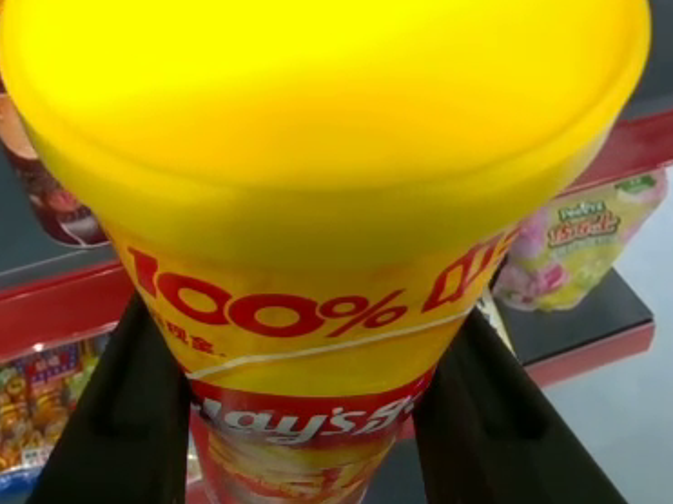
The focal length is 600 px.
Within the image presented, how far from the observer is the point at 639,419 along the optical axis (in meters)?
1.326

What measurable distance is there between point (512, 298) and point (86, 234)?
24.51 inches

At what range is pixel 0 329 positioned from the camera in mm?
287

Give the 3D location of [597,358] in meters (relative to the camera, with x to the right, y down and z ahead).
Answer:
(0.334, 0.140, 0.815)

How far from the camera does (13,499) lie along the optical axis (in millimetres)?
585

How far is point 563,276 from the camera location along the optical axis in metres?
0.771

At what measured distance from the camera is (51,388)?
63.7 centimetres

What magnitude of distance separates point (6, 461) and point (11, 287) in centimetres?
41.2

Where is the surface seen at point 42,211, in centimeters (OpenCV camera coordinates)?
(-15.2, -2.1, 28.8)

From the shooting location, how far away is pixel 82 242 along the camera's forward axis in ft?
0.980

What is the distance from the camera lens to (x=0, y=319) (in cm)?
28.6

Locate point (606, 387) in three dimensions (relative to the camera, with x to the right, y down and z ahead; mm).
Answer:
(574, 295, 1354)

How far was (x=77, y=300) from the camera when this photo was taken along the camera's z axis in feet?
0.977

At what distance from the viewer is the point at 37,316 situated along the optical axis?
292mm
